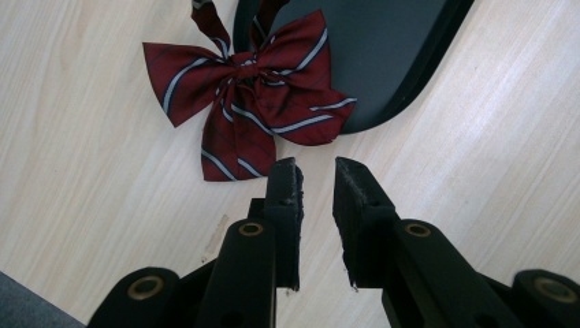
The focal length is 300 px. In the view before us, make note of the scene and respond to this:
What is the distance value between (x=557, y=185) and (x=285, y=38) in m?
0.24

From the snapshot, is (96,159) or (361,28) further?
(96,159)

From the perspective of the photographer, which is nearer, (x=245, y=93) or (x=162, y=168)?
(x=245, y=93)

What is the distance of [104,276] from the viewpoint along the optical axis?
0.28 meters

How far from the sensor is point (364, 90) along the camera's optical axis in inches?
9.50

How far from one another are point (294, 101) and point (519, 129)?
7.10 inches

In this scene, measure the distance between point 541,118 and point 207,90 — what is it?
25.8 centimetres

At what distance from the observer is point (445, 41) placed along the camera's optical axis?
0.22 metres

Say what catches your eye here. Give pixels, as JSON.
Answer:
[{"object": "striped burgundy bow tie", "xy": [249, 89]}]

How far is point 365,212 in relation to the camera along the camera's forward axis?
0.08 m

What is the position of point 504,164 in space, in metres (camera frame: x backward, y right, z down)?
(-0.237, 0.174, 0.001)

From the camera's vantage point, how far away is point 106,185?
0.890 ft

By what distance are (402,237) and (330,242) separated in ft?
0.63

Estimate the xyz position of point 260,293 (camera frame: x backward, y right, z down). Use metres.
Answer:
(-0.053, -0.005, 0.023)

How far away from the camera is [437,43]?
234 mm

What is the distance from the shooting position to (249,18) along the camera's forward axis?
0.24 meters

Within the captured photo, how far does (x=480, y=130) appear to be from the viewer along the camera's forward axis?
237 millimetres

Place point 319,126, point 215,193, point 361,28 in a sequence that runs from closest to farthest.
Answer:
1. point 319,126
2. point 361,28
3. point 215,193
